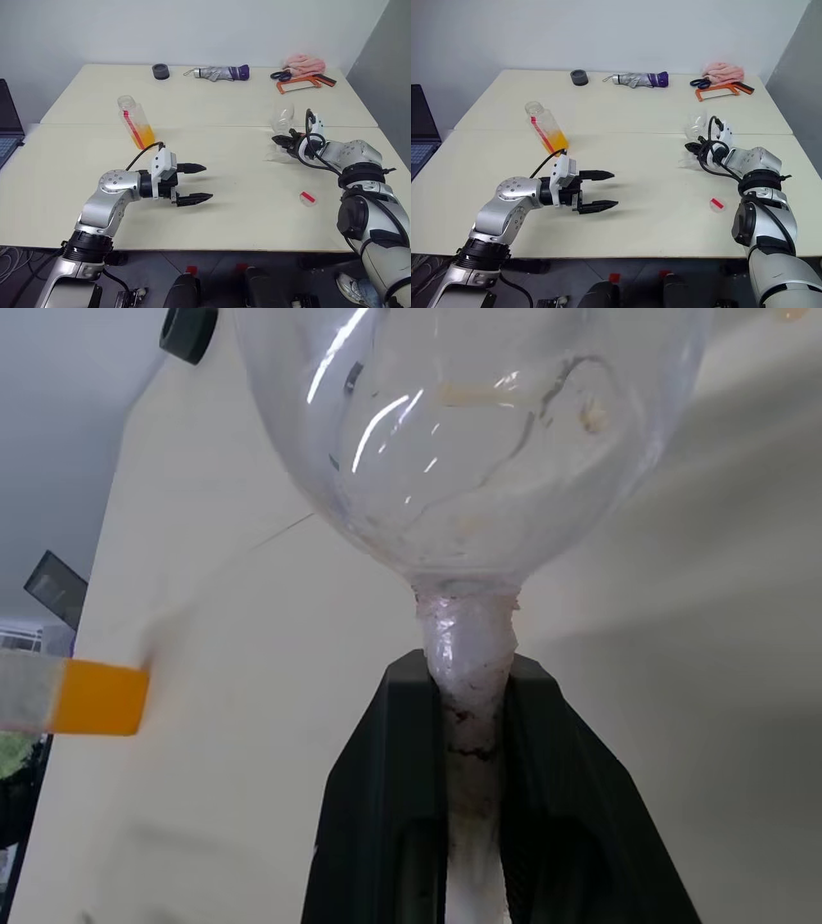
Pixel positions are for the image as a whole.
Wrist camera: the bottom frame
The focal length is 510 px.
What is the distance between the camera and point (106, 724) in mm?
388

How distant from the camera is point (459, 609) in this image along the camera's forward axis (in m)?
0.073

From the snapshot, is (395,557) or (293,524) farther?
(293,524)

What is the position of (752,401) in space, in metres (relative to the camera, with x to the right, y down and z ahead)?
(0.079, -0.050, 0.115)

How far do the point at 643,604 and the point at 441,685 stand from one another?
0.066 metres

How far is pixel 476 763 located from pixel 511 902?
20 mm

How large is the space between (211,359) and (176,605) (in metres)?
0.270

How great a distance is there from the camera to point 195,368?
0.542 metres

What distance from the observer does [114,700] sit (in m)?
0.391

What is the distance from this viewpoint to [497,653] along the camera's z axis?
0.073 m

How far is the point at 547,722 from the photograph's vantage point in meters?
0.069

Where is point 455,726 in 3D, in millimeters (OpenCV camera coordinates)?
(7, 16, 74)

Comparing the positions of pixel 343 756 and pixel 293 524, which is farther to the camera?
pixel 293 524

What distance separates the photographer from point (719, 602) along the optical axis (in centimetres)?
10.9

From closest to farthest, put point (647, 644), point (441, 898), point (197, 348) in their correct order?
point (441, 898) < point (647, 644) < point (197, 348)

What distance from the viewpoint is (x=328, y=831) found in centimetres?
6.0

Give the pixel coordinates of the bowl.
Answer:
(476, 425)
